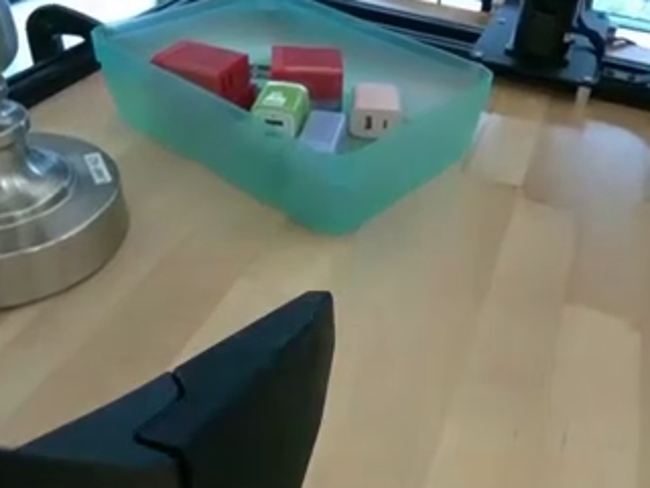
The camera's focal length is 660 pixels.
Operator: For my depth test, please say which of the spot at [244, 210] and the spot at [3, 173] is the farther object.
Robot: the spot at [244, 210]
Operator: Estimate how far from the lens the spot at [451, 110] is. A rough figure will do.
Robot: approx. 46 cm
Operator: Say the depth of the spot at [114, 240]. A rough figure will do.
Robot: approx. 41 cm
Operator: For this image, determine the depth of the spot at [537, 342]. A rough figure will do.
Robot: approx. 36 cm
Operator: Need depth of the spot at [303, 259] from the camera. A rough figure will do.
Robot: approx. 42 cm
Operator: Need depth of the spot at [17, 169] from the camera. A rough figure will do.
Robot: approx. 39 cm
